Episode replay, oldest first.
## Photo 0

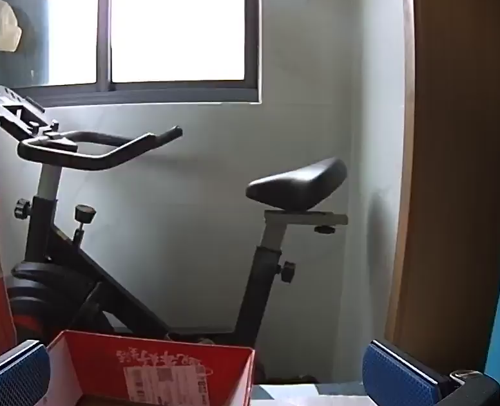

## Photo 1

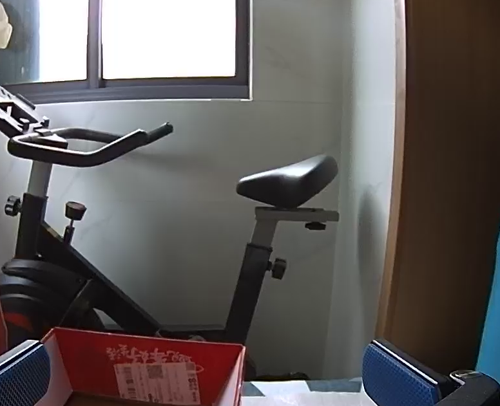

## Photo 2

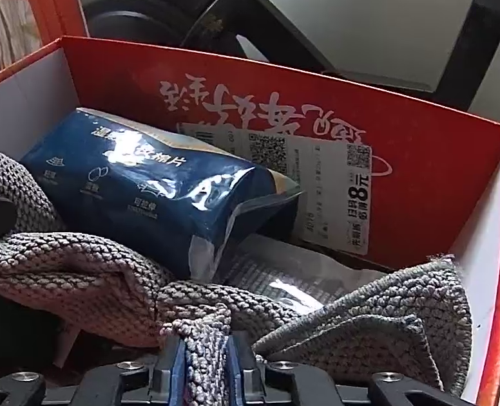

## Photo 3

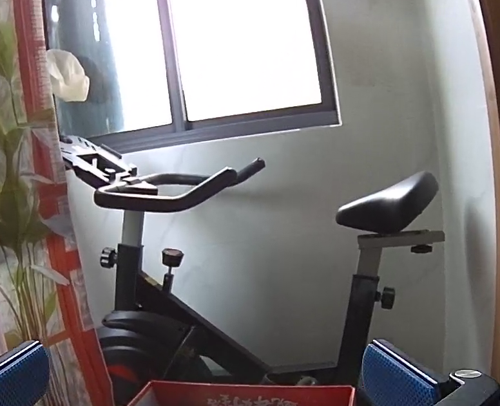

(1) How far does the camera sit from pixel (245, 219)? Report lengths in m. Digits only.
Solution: 1.41
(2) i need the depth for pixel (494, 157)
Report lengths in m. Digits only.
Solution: 0.72
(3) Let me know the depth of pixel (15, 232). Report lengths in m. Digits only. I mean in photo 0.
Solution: 1.39
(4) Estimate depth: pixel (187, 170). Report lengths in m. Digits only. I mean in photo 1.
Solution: 1.42
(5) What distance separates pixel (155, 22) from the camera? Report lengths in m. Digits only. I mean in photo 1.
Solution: 1.49
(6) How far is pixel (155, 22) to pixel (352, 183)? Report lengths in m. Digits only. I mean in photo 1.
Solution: 0.82
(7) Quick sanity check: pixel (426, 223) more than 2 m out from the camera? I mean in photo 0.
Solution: nope
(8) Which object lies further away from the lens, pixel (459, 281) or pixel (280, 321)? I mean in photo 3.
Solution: pixel (280, 321)
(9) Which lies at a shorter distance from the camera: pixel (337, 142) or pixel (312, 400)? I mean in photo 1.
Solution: pixel (312, 400)
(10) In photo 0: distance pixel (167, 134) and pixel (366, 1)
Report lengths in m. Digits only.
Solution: 0.65
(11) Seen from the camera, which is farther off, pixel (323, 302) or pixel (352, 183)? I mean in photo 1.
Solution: pixel (323, 302)
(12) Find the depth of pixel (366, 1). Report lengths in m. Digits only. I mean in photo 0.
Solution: 1.16
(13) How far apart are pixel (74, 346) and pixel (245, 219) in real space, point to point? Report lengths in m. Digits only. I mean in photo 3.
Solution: 0.62
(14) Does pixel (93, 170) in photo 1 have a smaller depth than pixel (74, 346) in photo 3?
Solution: nope
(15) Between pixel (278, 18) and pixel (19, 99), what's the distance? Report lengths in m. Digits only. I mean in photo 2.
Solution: 0.55
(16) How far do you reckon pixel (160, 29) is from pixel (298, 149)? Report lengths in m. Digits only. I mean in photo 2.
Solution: 0.62
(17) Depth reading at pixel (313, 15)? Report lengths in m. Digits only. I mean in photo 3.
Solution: 1.43
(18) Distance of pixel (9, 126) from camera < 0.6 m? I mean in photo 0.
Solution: nope
